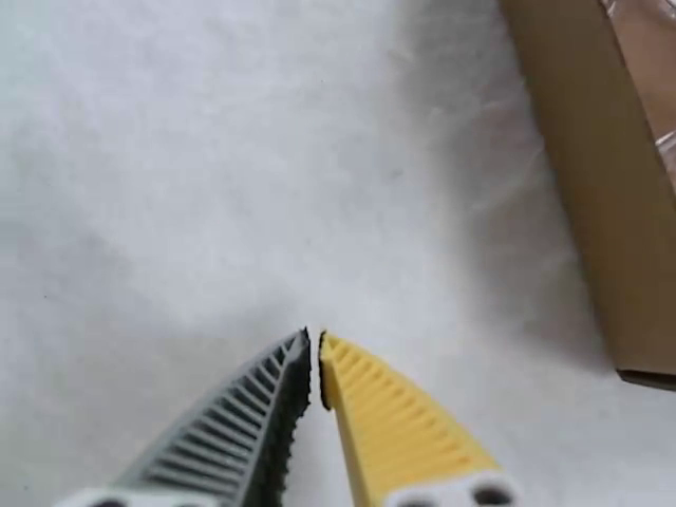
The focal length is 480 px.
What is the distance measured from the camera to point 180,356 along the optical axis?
164 millimetres

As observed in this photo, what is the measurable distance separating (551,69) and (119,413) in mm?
186

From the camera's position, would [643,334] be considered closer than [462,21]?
Yes

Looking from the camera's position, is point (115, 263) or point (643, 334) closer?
point (643, 334)

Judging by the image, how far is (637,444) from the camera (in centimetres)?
15.7

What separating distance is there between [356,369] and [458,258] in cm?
7.1

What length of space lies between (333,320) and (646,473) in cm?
11.4

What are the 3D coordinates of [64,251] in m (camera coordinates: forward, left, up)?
(0.173, 0.099, 0.001)

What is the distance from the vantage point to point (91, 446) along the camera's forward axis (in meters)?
0.16

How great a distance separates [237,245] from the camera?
0.565 feet

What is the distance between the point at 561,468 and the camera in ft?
0.51

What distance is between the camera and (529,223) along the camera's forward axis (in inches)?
6.77

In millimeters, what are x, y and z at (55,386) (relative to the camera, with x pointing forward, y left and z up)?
(164, 97, -45)

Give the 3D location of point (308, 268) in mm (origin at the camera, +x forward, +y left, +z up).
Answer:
(170, 11, -5)

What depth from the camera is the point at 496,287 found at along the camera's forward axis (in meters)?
0.17

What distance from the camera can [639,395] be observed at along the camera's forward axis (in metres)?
0.16

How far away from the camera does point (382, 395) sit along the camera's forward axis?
107 mm

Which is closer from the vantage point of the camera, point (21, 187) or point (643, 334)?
point (643, 334)

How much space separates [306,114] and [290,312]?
76 mm

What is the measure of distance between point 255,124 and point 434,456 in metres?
0.14

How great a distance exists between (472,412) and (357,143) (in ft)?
0.34
